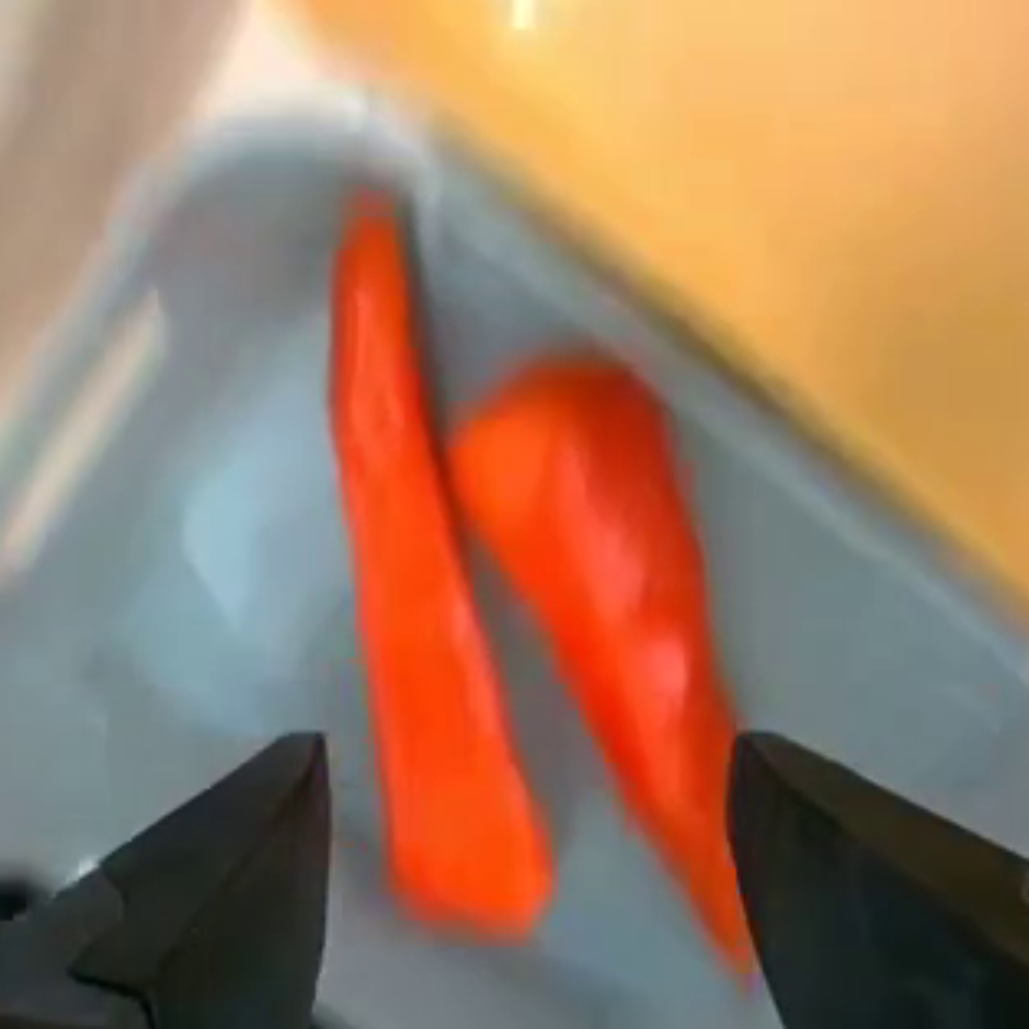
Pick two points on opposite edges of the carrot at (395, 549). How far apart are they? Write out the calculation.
Actual size ≈ 13.7 cm
Opposite edges: (334, 291), (487, 933)
Apparent size = √((487 - 334)² + (933 - 291)²) = 660 px
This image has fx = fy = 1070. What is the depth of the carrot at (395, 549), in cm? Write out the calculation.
Distance = focal length · actual size / apparent size = 1070 · 13.7 / 660 = 22.2 cm
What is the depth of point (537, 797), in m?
0.246
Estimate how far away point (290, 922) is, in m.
0.088
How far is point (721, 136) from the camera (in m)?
0.199
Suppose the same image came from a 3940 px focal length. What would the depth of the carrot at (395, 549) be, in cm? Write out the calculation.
Distance = focal length · actual size / apparent size = 3940 · 13.7 / 660 = 81.8 cm
